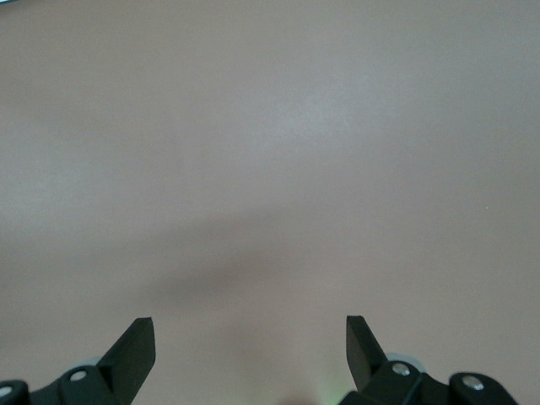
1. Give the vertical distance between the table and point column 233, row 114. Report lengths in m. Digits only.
0.000
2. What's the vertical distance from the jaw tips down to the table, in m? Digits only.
0.498
